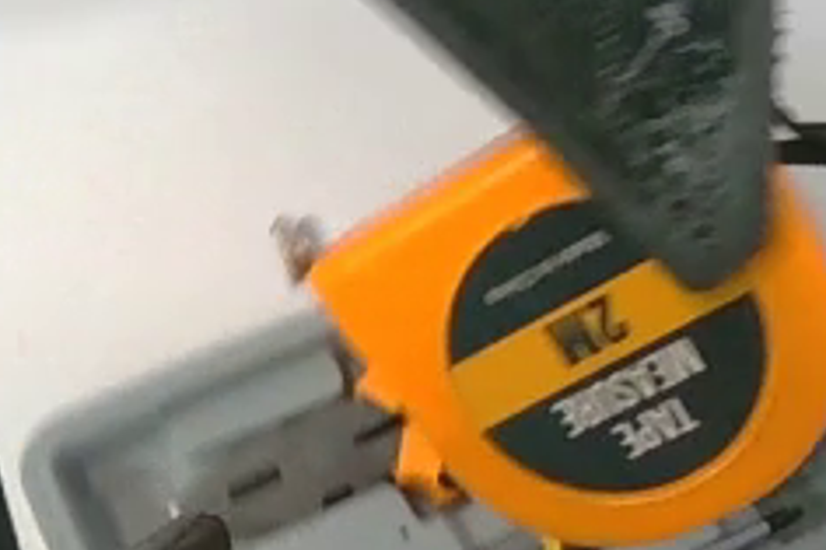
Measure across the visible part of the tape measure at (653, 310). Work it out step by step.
Real span ≈ 5.9 cm
Endpoints: (402, 427), (818, 235)
Apparent span = √((818 - 402)² + (427 - 235)²) = 458 px
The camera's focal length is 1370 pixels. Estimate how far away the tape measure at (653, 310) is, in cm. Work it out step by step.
Distance = focal length × real span / apparent span = 1370 × 5.9 / 458 = 17.6 cm
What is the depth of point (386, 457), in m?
0.34
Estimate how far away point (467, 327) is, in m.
0.17
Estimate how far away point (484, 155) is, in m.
0.17
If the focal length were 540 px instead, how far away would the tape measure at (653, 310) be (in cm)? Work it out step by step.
Distance = focal length × real span / apparent span = 540 × 5.9 / 458 = 7.0 cm
